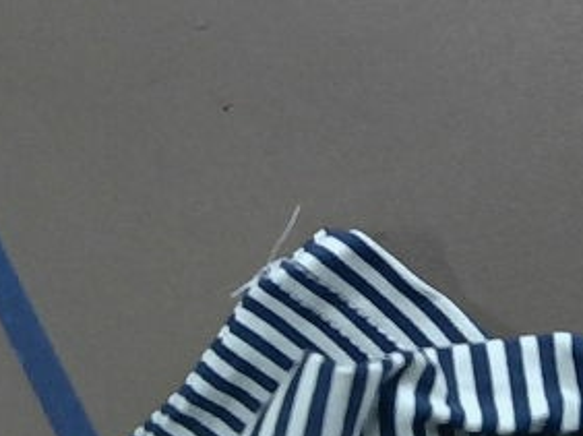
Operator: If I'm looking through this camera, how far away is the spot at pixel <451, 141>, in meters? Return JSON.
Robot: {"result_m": 0.215}
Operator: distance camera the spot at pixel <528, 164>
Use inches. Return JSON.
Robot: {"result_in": 8.2}
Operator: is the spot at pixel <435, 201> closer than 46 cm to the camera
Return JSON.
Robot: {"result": true}
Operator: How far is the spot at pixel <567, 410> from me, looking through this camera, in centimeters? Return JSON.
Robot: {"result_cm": 19.1}
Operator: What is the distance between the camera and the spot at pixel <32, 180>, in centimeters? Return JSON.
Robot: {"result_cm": 25.2}
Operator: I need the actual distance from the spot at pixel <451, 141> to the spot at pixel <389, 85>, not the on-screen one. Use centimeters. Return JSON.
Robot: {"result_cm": 2.0}
